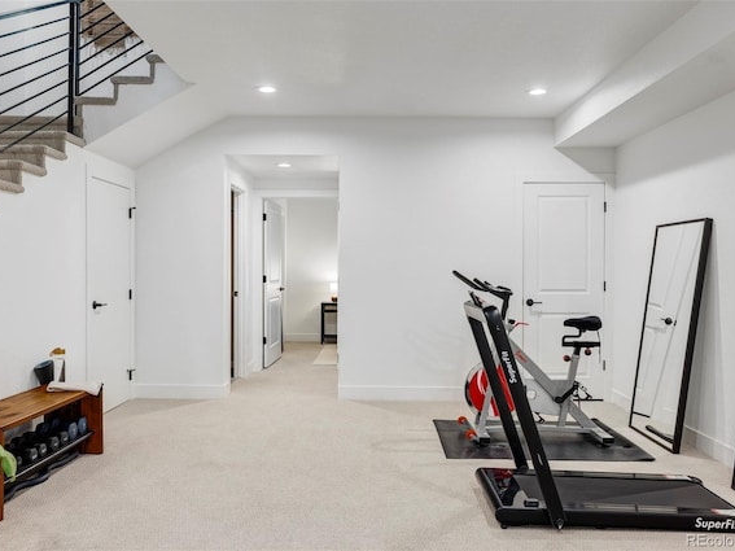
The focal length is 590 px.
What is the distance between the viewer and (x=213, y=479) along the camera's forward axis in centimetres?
334

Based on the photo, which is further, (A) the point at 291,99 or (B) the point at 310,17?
(A) the point at 291,99

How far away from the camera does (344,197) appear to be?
5.34 metres

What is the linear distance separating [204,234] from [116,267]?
801 mm

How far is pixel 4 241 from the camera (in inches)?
139

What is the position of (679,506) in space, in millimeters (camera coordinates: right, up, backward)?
(1483, -1096, -2844)

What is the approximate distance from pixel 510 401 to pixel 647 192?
6.73 ft

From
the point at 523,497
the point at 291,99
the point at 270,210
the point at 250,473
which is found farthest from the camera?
the point at 270,210

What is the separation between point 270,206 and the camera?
7137 mm

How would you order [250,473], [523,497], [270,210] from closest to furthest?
[523,497], [250,473], [270,210]

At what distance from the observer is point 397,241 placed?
17.6ft

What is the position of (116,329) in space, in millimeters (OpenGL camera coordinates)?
(-2135, -462, -4980)

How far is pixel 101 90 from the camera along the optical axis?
17.1ft

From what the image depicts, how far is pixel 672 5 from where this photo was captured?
3061 millimetres

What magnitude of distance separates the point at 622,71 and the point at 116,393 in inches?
181

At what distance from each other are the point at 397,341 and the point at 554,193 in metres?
1.94

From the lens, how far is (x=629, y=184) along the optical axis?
5119 millimetres

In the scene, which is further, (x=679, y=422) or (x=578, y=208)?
(x=578, y=208)

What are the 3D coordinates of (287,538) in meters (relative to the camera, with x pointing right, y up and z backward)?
(-0.36, -1.17, -2.62)

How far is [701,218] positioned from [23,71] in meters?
5.84

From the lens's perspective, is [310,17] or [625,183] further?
[625,183]

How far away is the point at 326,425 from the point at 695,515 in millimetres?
2520

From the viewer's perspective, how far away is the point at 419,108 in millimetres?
5010
